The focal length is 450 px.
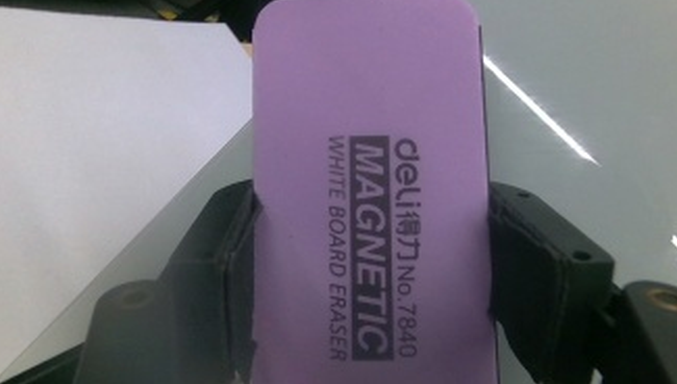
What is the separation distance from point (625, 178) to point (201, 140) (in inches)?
12.63

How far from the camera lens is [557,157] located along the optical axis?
0.127 metres

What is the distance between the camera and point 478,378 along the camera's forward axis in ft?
0.259

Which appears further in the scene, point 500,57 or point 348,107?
point 500,57

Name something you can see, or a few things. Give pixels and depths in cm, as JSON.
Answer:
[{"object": "purple eraser", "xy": [371, 241], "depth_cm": 8.2}]

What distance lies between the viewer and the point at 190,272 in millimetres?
65

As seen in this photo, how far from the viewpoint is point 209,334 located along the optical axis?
68mm

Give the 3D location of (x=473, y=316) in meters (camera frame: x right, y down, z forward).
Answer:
(0.024, 0.022, 0.080)

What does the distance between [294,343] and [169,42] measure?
423 mm

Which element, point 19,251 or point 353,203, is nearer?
point 353,203

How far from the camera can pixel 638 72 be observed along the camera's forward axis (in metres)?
0.126

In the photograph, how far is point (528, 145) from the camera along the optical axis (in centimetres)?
12.8

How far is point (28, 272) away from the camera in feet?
0.800

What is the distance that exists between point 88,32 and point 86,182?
0.540 ft

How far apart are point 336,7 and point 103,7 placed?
1.600 metres

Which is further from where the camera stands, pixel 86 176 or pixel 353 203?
pixel 86 176

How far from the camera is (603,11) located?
0.128m

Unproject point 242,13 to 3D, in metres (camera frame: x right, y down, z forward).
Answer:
(-0.322, -0.599, 1.504)
